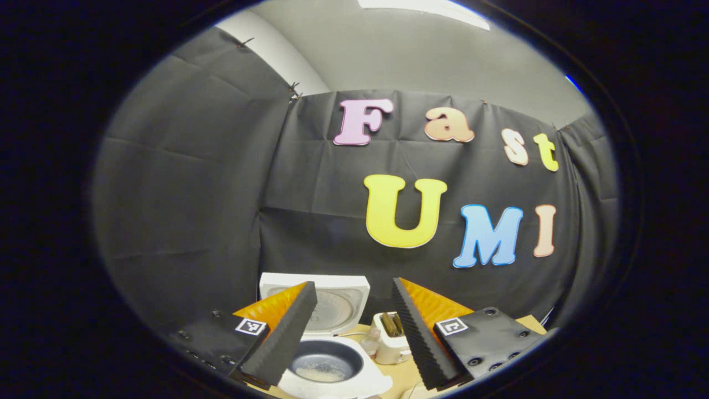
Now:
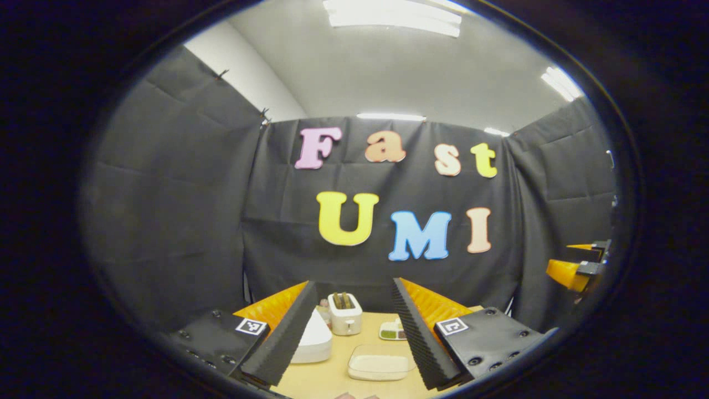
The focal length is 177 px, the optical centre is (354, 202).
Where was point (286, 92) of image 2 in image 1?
[316, 76]
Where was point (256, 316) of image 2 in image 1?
on the gripper
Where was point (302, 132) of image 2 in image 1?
[343, 103]
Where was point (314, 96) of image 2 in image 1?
[345, 81]
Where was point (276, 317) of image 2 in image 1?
on the gripper
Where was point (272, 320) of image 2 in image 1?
on the gripper
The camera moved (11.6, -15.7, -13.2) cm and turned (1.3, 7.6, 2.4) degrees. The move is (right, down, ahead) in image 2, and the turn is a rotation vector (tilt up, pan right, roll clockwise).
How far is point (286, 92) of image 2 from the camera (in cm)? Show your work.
In image 1: (316, 76)
Lens distortion: too large to triangulate
Depth ≈ 196.5 cm
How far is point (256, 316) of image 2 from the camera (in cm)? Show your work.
In image 1: it moves with the camera, so can't triangulate
Depth ≈ 7.6 cm
